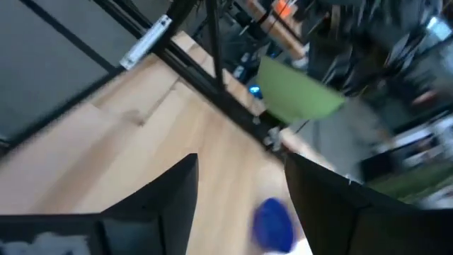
Prompt: Tell me whether the jaws would still fall short of the wooden board at pixel column 102, row 151 once pushed 100 mm along their axis. Reply YES or NO.
Response: YES.

Prompt: In the photo, does the wooden board at pixel column 102, row 151 appear to the left of the hand? Reply YES or NO.
Response: YES.

